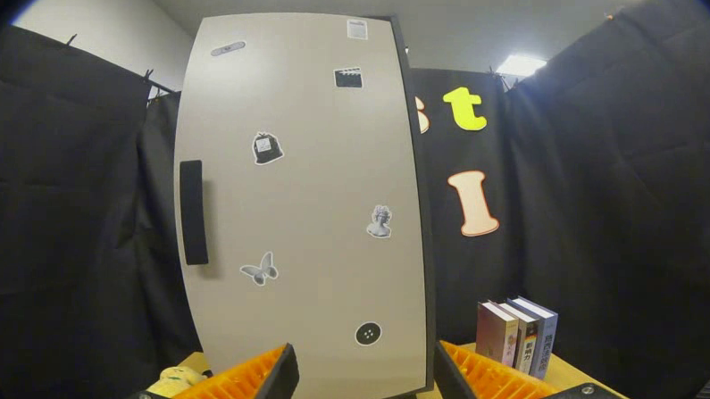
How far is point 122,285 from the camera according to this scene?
849 mm

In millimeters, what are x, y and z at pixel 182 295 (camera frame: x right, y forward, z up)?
(-708, 979, -427)

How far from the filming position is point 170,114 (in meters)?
1.192

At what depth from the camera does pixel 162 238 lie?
1.023m

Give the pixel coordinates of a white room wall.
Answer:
(97, 17)

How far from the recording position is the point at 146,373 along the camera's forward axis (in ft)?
2.425

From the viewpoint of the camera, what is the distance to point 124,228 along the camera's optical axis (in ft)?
3.123

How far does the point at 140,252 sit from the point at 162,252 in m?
0.117

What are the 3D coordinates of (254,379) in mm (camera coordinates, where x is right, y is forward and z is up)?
(-46, 101, -90)

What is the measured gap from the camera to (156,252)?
3.296 ft

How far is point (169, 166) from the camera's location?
3.620 ft

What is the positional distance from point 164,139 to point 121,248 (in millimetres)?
595

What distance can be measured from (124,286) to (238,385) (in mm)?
1207

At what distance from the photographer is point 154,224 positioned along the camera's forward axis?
1043mm
